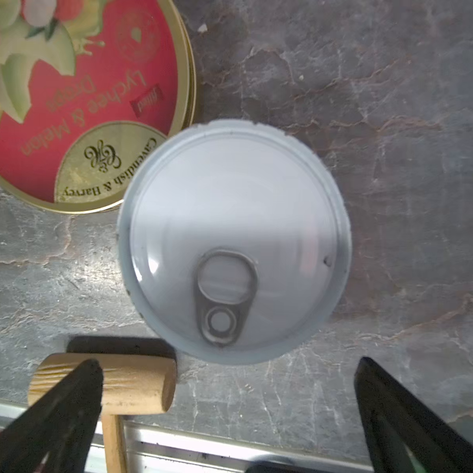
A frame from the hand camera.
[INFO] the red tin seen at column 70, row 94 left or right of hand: left
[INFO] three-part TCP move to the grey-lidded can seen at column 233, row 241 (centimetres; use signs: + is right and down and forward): [0, -4, 1]
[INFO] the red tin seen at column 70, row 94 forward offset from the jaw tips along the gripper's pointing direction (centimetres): 5
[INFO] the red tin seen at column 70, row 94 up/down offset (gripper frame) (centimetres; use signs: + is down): -8
